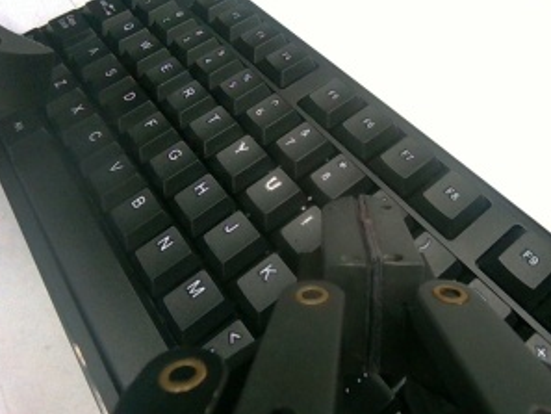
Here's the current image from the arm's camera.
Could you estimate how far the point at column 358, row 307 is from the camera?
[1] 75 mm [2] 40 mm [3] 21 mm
1
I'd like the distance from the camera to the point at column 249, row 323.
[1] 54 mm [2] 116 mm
2
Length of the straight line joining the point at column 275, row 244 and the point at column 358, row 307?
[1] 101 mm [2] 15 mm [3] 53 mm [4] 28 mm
3
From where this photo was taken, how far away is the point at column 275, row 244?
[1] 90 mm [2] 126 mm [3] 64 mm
2
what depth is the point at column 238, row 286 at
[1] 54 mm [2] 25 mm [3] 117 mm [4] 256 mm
3
